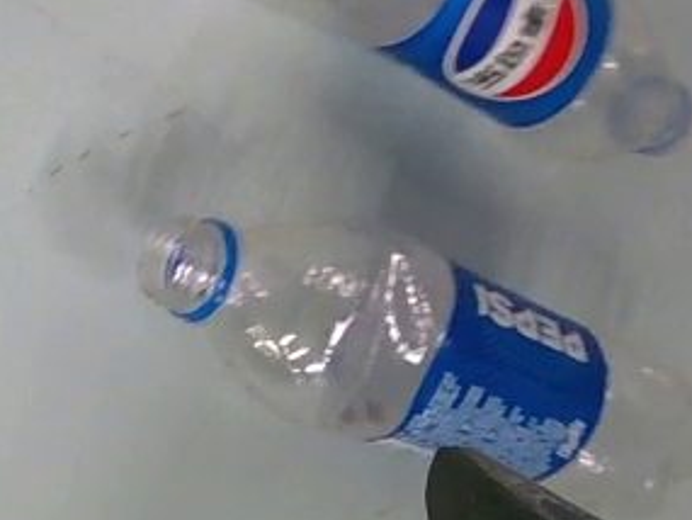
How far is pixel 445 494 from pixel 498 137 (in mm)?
298

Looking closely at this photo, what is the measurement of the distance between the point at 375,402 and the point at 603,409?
92 millimetres

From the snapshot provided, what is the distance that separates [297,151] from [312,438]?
0.324ft

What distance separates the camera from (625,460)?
39.5 cm

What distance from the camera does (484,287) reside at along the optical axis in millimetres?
352

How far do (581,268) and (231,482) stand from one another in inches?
7.49

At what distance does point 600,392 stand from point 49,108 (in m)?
0.210

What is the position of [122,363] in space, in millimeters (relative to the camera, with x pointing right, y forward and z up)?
(-69, 315, -32)

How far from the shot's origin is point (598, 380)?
14.85 inches

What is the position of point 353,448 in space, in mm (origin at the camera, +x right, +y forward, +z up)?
(1, 377, -67)

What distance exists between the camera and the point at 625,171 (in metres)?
0.480

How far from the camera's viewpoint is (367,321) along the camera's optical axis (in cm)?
32.8

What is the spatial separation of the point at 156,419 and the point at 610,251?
0.757 ft

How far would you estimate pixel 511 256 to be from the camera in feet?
1.416

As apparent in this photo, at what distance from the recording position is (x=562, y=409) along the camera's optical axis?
36.6 cm

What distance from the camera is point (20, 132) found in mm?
296

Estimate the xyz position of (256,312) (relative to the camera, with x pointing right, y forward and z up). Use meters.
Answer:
(-0.028, 0.314, -0.016)

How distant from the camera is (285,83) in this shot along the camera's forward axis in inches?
14.17
